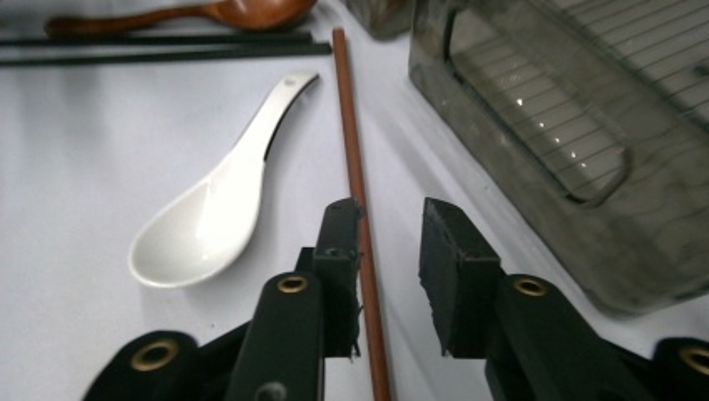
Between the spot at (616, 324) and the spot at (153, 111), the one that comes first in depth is the spot at (616, 324).
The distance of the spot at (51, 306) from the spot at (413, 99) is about 19 cm.
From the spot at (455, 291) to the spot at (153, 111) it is 20 cm.
